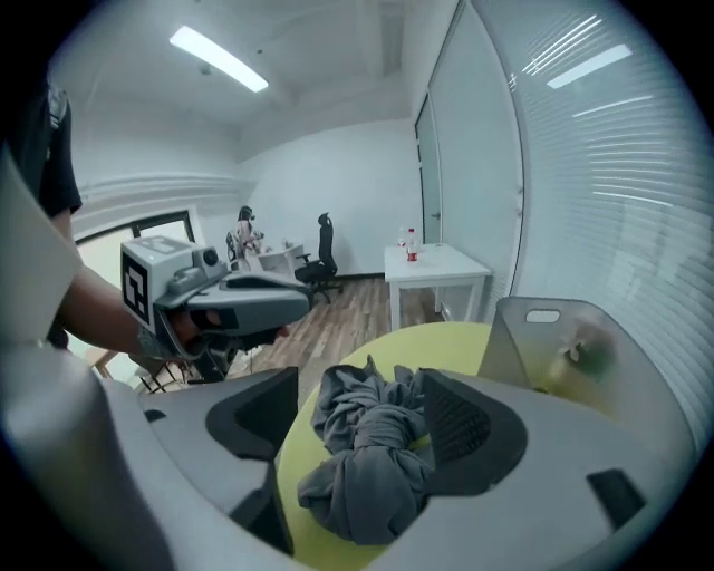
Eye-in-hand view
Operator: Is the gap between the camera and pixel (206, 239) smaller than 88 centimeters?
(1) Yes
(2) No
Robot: 2
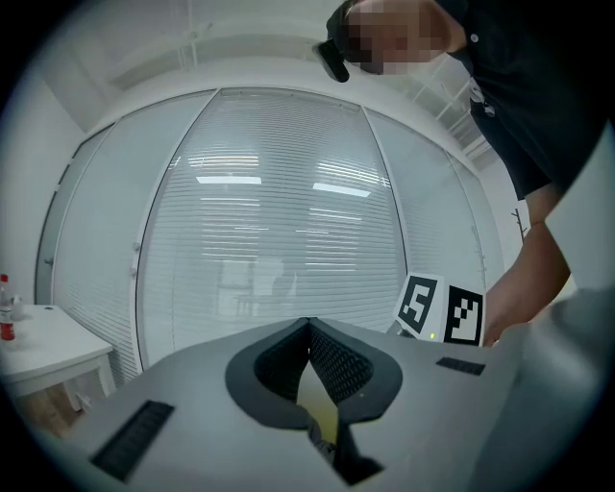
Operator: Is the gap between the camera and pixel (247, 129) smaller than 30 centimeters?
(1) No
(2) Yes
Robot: 1
